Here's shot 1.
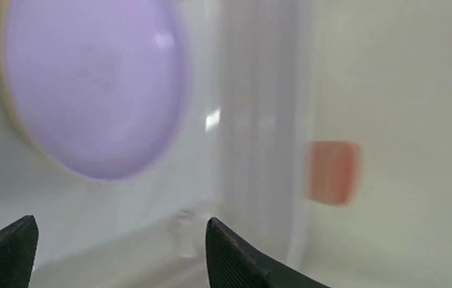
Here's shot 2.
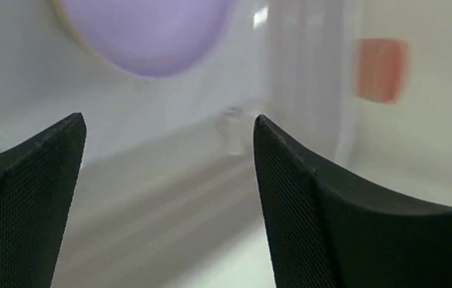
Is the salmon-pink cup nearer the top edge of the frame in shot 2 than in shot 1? yes
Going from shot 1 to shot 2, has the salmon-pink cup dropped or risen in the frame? risen
